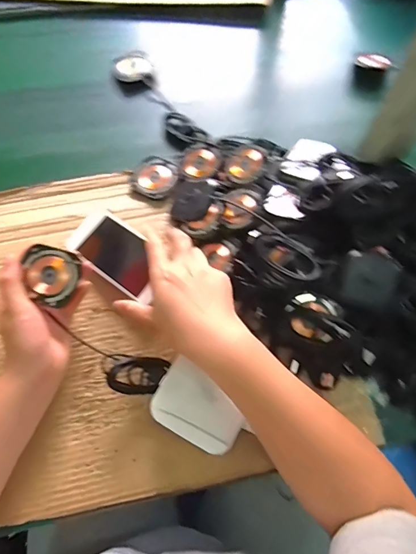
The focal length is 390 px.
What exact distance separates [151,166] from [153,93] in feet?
0.479

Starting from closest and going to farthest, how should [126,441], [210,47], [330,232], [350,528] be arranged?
[350,528] < [126,441] < [330,232] < [210,47]

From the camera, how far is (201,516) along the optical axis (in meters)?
0.571

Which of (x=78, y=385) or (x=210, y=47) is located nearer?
(x=78, y=385)

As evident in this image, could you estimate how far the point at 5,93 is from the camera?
0.582 meters

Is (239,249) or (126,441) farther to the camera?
(239,249)

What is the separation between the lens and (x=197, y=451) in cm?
39.5

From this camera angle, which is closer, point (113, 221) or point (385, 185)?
point (385, 185)

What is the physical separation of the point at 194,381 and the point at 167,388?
0.030 meters

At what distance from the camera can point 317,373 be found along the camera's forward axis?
1.391 feet

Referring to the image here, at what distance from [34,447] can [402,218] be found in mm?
448

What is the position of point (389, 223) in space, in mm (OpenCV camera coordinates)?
(195, -57, 423)

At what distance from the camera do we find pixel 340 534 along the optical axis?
30.9cm

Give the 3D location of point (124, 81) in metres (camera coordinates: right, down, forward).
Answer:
(-0.124, -0.290, 0.588)

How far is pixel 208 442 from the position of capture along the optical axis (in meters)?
0.386

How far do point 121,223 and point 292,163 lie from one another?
0.224m

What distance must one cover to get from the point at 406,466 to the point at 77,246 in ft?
3.608

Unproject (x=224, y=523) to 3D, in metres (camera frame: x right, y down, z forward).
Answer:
(0.024, 0.356, 0.556)

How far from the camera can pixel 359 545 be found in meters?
0.285

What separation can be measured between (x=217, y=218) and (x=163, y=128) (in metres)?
0.199

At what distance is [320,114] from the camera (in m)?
0.827

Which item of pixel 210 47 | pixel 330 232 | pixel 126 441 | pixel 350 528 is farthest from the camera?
pixel 210 47

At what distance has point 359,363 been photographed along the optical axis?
42.8cm
